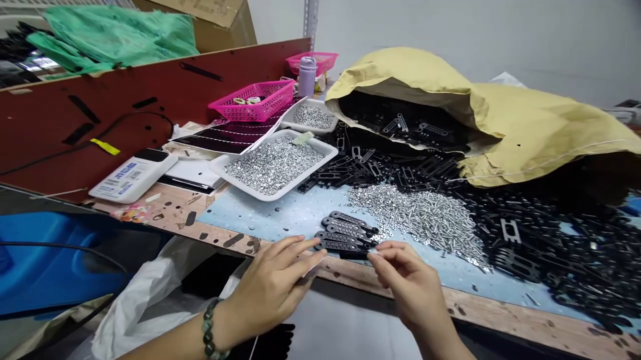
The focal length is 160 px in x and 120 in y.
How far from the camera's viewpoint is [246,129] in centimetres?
51.4

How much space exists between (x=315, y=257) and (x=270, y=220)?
133mm

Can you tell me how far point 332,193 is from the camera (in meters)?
0.370

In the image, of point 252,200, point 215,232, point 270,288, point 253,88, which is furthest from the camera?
point 253,88

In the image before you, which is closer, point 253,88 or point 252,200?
point 252,200

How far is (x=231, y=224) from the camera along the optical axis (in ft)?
0.965

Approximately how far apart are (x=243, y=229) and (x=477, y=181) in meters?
0.533

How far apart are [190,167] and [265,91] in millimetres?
480

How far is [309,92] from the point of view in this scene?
69.0 cm

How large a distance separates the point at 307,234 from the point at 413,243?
21.0 cm

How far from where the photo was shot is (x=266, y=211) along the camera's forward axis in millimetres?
321

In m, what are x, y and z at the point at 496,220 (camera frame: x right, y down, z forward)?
(0.388, 0.116, 0.338)

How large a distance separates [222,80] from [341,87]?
348 mm

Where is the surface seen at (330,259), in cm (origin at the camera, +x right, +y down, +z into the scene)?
(2.4, 18.1, 27.2)

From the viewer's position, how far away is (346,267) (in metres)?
0.266

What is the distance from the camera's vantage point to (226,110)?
44.2 centimetres

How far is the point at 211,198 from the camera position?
32.9cm

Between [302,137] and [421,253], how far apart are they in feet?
1.376

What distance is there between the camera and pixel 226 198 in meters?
0.333

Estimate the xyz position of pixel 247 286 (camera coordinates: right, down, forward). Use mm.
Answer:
(-79, 162, 182)

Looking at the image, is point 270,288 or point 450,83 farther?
point 450,83

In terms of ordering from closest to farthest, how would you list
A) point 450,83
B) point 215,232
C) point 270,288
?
point 270,288 < point 215,232 < point 450,83

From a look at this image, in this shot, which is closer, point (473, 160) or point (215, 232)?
point (215, 232)
